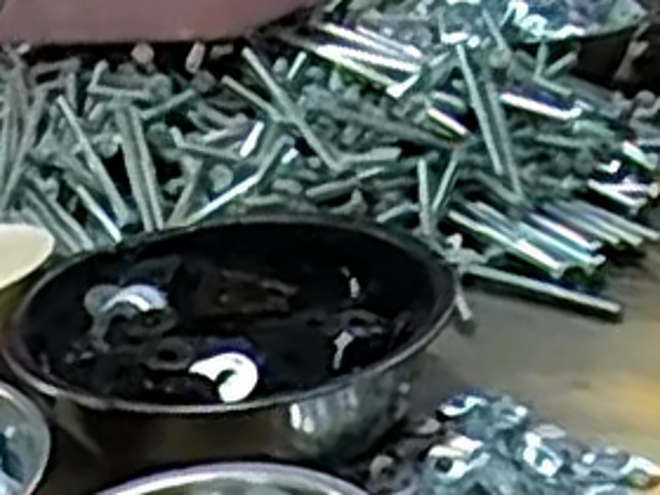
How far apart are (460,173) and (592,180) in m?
0.104

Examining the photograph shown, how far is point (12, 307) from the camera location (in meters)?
0.807

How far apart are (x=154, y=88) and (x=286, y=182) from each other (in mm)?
146

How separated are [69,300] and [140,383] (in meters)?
0.112

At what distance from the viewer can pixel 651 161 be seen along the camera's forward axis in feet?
3.639

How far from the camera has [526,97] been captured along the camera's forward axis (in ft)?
3.498

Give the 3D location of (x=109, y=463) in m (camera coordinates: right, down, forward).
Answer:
(-0.115, 0.113, 0.752)

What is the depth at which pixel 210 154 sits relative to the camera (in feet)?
3.230

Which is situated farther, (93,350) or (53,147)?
(53,147)

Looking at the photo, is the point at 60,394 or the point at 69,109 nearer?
the point at 60,394

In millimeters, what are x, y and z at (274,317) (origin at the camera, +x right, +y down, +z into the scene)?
(-30, 37, 778)

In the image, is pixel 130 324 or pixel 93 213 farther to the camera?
pixel 93 213

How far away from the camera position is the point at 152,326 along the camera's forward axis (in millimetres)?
776

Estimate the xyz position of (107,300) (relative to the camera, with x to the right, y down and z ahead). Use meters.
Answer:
(-0.127, 0.030, 0.821)

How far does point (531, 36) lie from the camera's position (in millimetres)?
1245

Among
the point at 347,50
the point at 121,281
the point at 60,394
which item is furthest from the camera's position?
the point at 347,50

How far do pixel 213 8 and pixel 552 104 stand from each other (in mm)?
257

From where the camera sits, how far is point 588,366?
85.7cm

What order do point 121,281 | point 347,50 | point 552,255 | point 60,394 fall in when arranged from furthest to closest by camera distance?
point 347,50
point 552,255
point 121,281
point 60,394

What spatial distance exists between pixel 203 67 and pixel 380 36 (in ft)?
0.455

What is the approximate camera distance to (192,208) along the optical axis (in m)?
0.996

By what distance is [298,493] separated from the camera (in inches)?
24.48

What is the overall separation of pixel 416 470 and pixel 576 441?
0.309 ft
